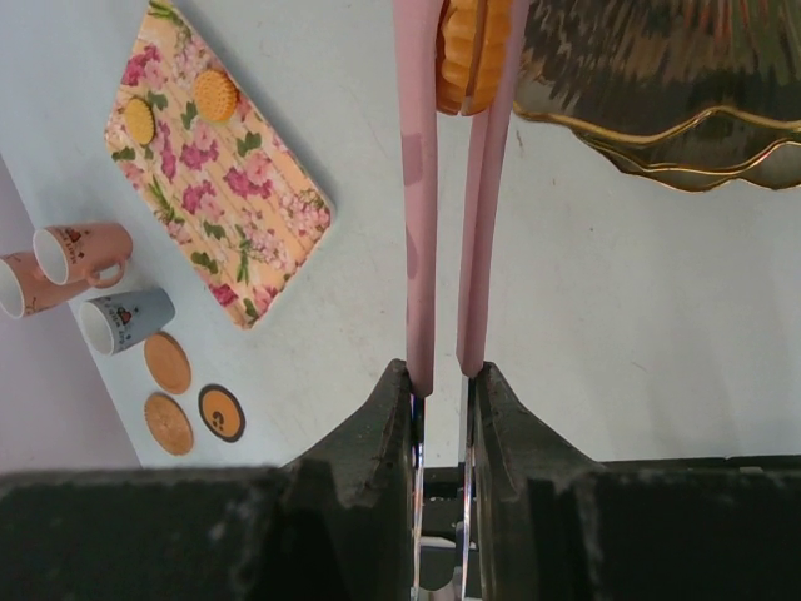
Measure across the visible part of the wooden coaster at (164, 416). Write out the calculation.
Actual span ≈ 9.7 cm
Edge pixels: (153, 394), (182, 453)
Apparent span = √((182 - 153)² + (453 - 394)²) = 66 px
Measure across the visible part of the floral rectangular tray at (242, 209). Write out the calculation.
Actual span ≈ 29.5 cm
Edge pixels: (128, 61), (292, 276)
Apparent span = √((292 - 128)² + (276 - 61)²) = 270 px
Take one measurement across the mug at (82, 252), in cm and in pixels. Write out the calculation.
Actual span ≈ 6.9 cm
Edge pixels: (82, 223), (82, 278)
Apparent span = 278 - 223 = 55 px
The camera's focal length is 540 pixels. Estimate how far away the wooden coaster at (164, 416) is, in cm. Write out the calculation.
Distance from the camera = focal length · actual span / apparent span = 540 · 9.7 / 66 = 79.4 cm
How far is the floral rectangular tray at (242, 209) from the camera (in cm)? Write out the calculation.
Distance from the camera = focal length · actual span / apparent span = 540 · 29.5 / 270 = 59.0 cm
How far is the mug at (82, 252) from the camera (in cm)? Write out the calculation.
Distance from the camera = focal length · actual span / apparent span = 540 · 6.9 / 55 = 67.7 cm
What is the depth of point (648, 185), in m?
0.36
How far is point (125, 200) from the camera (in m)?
0.67
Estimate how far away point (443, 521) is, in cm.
56.0
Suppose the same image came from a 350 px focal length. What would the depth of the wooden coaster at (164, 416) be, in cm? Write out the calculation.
Distance from the camera = focal length · actual span / apparent span = 350 · 9.7 / 66 = 51.4 cm
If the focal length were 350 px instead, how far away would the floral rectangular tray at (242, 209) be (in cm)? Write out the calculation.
Distance from the camera = focal length · actual span / apparent span = 350 · 29.5 / 270 = 38.2 cm
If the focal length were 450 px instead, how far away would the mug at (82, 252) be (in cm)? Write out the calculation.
Distance from the camera = focal length · actual span / apparent span = 450 · 6.9 / 55 = 56.5 cm
